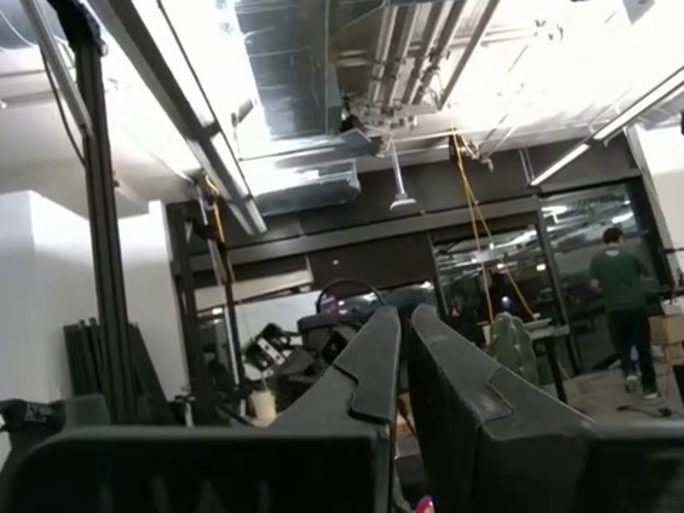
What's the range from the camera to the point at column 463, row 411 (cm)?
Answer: approximately 6 centimetres
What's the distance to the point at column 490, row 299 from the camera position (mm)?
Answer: approximately 5120 millimetres
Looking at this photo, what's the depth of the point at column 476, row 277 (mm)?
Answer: approximately 5170 millimetres
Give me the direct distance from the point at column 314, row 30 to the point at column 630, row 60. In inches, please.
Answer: approximately 114 inches
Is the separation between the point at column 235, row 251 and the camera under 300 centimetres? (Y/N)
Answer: N
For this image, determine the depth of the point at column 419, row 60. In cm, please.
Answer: approximately 341 centimetres
